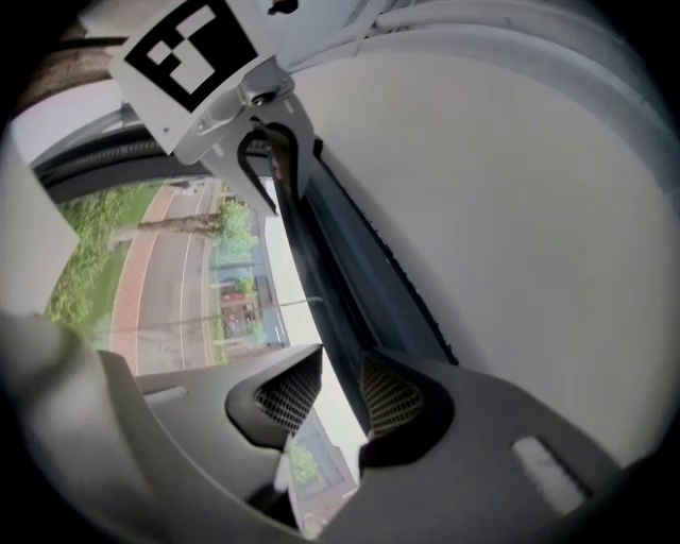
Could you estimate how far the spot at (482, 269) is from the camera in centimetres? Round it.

13

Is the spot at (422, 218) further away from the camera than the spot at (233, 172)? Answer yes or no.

yes

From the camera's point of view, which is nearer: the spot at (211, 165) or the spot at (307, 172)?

spot at (211, 165)

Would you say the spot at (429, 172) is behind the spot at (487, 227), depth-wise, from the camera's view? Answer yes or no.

yes

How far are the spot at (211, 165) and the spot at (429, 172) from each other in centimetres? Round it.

22

